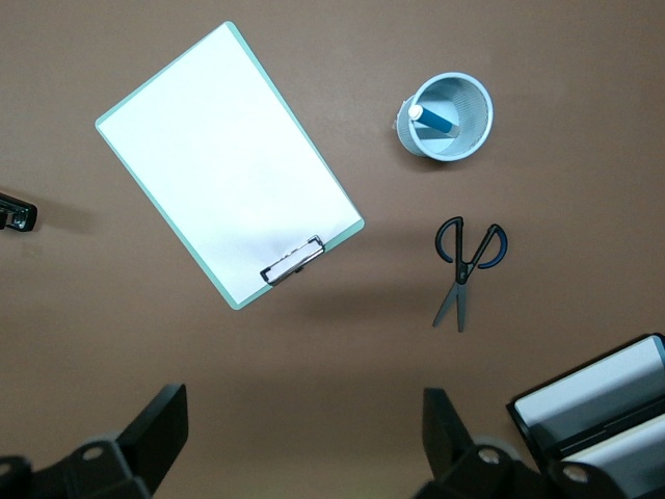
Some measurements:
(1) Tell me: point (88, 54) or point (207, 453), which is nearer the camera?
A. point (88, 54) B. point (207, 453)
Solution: A.
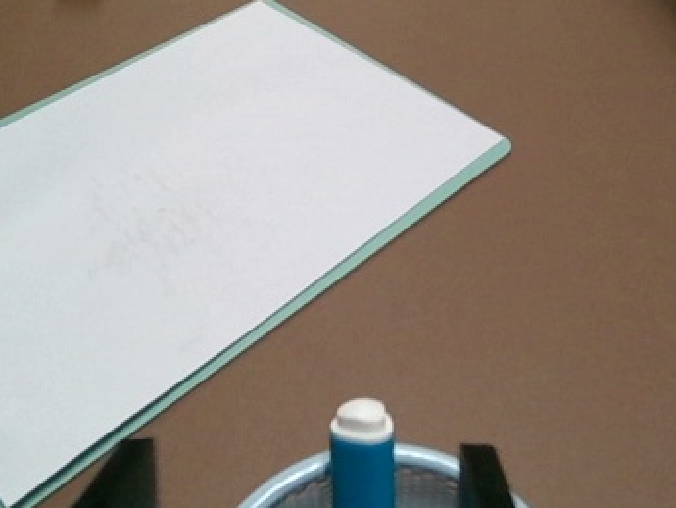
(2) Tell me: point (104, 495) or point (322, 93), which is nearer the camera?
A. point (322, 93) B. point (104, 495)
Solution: B.
